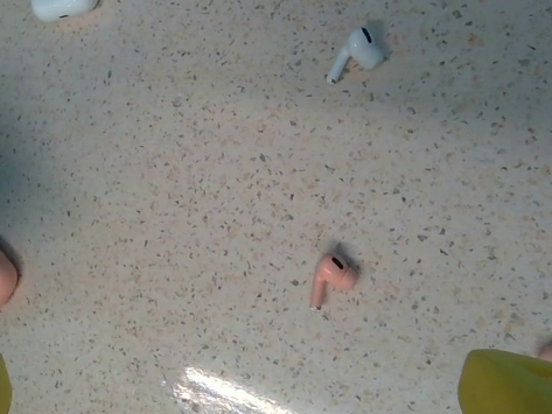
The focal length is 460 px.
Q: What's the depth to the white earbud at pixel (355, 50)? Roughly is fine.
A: 24 centimeters
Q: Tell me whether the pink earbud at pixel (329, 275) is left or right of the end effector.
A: right
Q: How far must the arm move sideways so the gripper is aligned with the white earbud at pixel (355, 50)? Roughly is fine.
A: right 7 centimeters
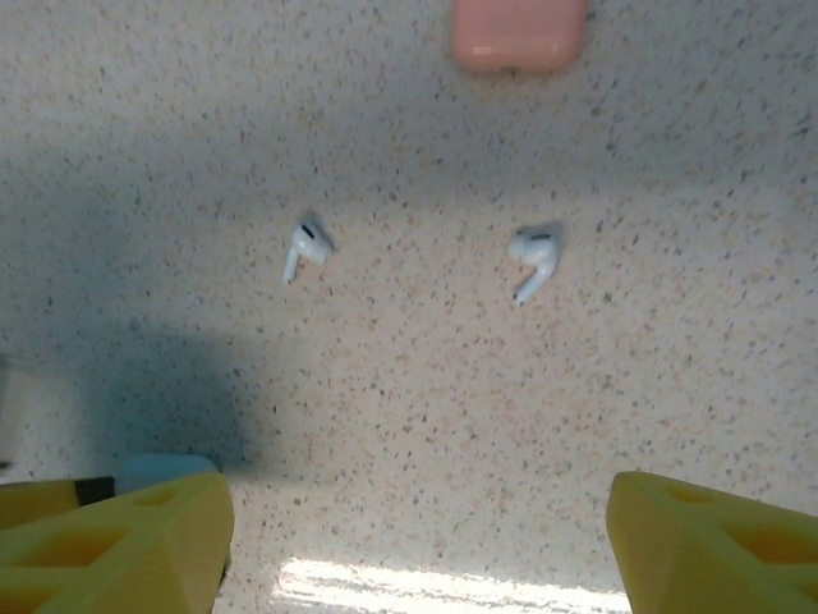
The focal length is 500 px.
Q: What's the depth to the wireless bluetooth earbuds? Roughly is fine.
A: 25 centimeters
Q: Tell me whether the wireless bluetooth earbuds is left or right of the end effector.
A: left
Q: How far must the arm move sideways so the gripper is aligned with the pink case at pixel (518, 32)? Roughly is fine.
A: right 4 centimeters
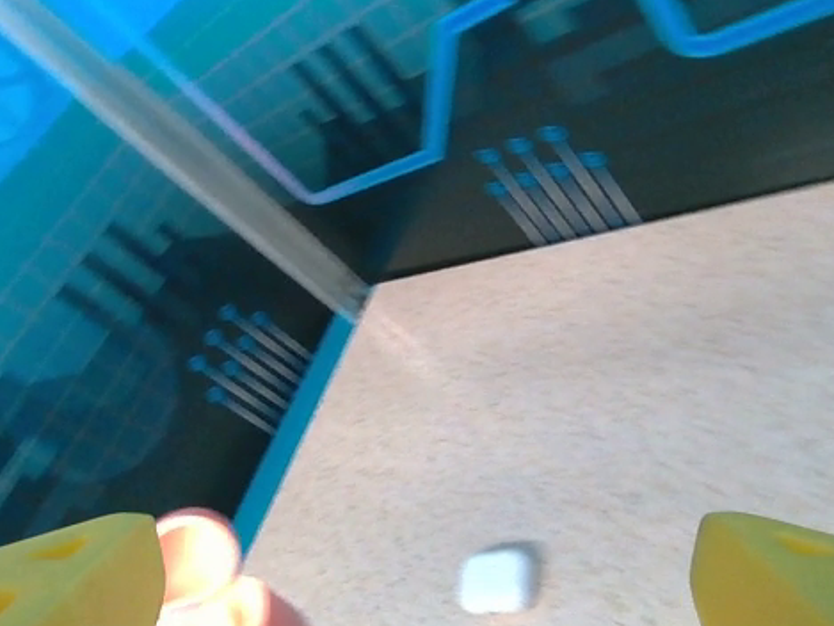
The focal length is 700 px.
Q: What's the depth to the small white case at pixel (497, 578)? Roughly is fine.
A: 49 centimeters
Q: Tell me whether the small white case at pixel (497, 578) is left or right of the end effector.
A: right
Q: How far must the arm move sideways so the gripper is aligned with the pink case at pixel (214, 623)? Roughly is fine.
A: left 5 centimeters
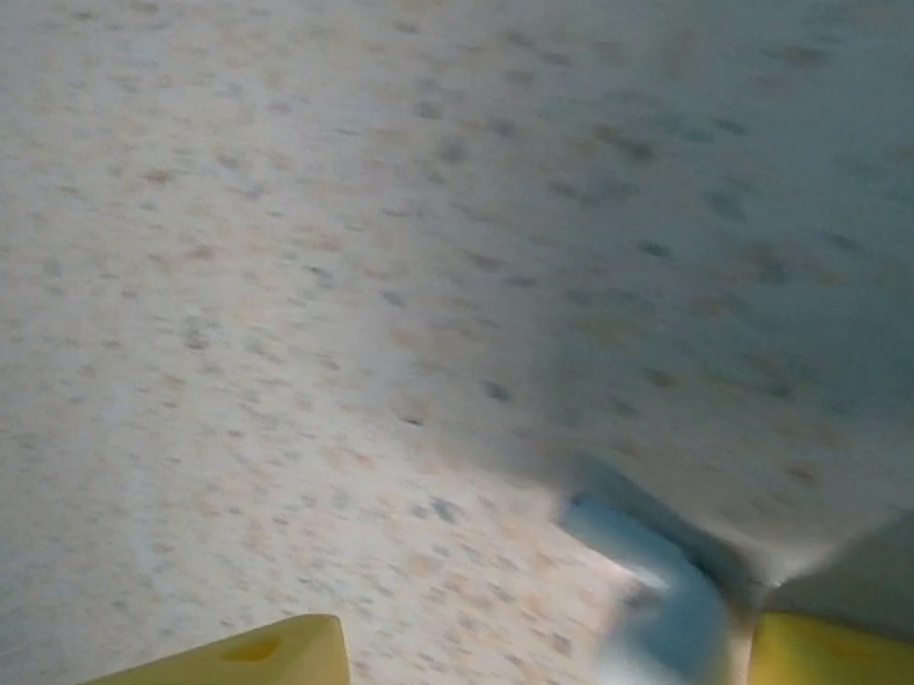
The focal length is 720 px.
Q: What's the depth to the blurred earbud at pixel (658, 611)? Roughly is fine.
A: 10 centimeters
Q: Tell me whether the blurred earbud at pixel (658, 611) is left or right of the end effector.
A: right
